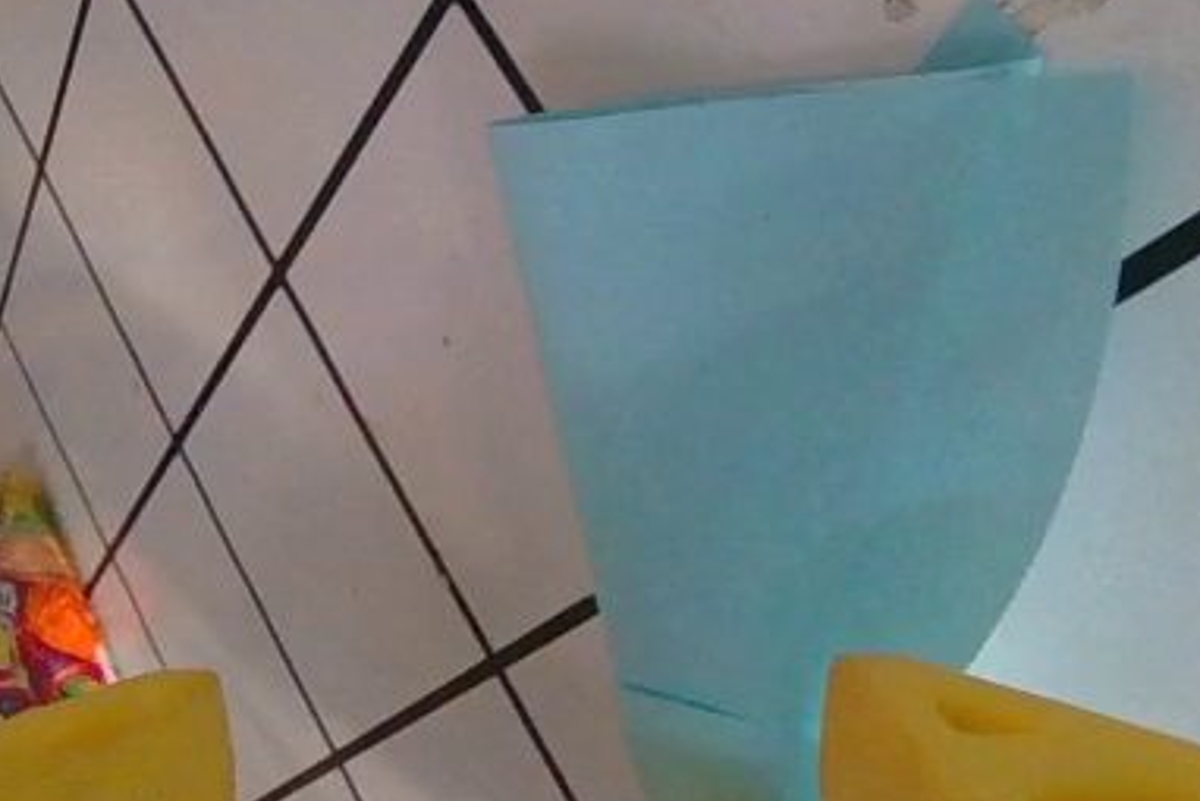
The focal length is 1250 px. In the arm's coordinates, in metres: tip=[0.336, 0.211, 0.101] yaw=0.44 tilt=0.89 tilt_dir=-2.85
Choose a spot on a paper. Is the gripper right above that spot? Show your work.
Paper: at (824, 306)
Spot straight below the gripper: (1094, 393)
Offset right in the picture ≈ -0.036 m
Offset up in the picture ≈ 0.001 m
Picture right, in the arm's axes = (cos(yaw), sin(yaw)) = (cos(0.44), sin(0.44)) = (0.905, 0.426)
Picture up, in the arm's axes = (-sin(yaw), cos(yaw)) = (-0.426, 0.905)
Move = offset right × picture right + offset up × picture up = -0.036 × (0.905, 0.426) + 0.001 × (-0.426, 0.905) = (-0.033, -0.014) m
Target = tip + move = (0.336, 0.211) + (-0.033, -0.014) = (0.303, 0.197) m
Distance to move = √((-0.033)² + (-0.014)²) = 0.036 m
Lined up (within 0.02 m)? 0.036 ≥ 0.02, so no
